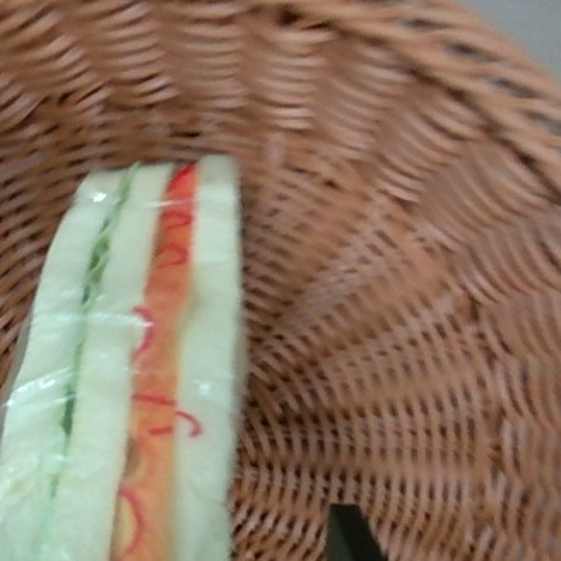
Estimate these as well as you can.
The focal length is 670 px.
jaw tip to the sandwich seen at 127,454 distance: 38 millimeters
